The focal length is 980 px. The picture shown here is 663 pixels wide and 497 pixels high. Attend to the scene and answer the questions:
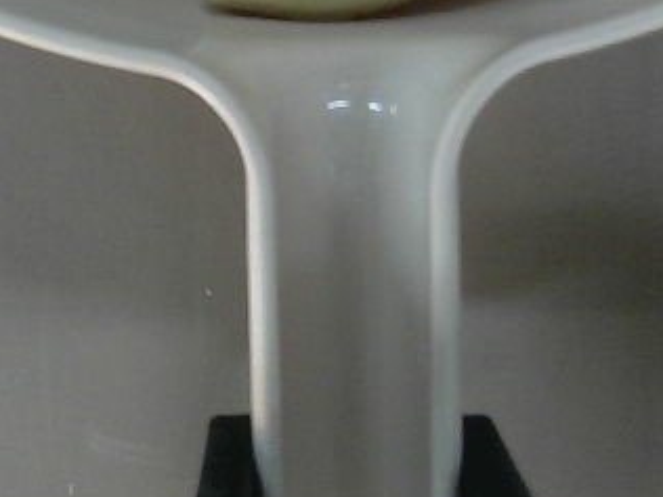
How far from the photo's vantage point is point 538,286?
21.1 centimetres

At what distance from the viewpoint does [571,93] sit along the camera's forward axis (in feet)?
0.663

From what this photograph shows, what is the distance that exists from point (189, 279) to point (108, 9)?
0.228ft

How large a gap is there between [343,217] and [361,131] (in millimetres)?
13

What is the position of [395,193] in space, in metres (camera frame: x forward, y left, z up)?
(0.146, -0.009, 0.008)

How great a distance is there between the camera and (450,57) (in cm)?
14.3

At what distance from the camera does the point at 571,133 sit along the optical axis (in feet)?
0.669

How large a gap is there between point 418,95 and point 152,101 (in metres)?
0.078

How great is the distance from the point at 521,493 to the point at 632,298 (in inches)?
3.63

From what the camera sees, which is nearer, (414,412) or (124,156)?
(414,412)

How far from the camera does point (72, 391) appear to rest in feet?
0.718

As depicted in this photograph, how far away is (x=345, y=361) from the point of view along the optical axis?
0.148 meters

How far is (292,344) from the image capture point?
0.477ft

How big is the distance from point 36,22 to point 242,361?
9.8cm

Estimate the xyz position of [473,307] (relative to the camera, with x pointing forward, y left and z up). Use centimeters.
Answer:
(21.3, -3.0, -1.3)

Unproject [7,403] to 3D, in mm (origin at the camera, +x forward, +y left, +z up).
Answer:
(220, 74, -35)

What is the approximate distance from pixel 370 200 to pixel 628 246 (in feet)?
0.276

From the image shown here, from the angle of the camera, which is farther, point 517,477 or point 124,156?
point 124,156

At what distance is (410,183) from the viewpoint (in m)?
0.144

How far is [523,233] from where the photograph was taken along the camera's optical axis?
209 millimetres

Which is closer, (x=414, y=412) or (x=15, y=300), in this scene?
(x=414, y=412)
